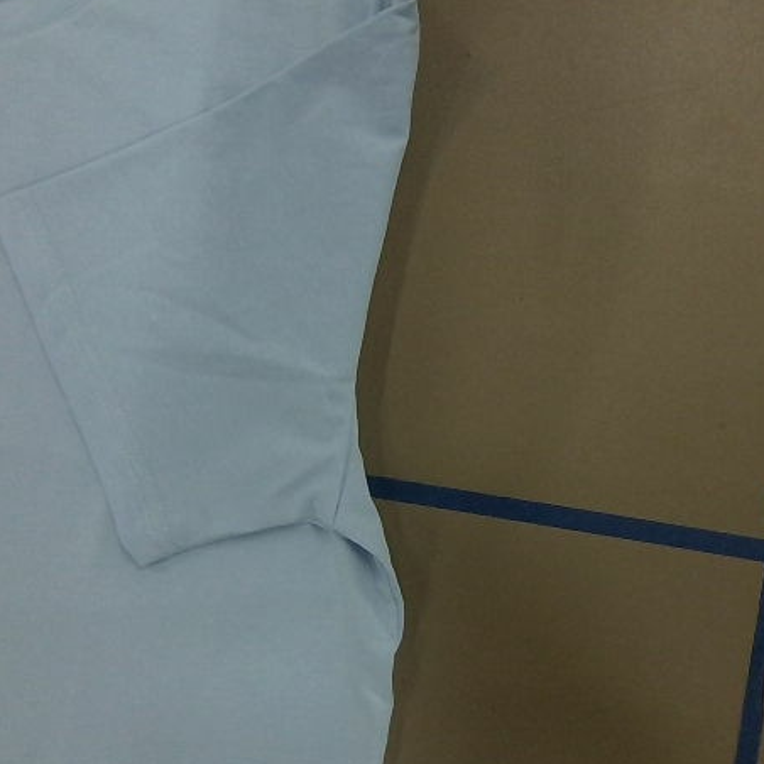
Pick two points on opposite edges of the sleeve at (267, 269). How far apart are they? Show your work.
True size ≈ 17.5 cm
Endpoints: (204, 112), (346, 465)
Size in pixels = √((346 - 204)² + (465 - 112)²) = 380 px
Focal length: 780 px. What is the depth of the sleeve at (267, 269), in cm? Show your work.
Distance = focal length × true size / size in pixels = 780 × 17.5 / 380 = 35.9 cm
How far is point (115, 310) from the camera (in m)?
0.355
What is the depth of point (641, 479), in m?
0.350
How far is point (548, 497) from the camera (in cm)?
35.1
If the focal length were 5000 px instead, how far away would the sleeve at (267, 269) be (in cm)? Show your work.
Distance = focal length × true size / size in pixels = 5000 × 17.5 / 380 = 230.3 cm
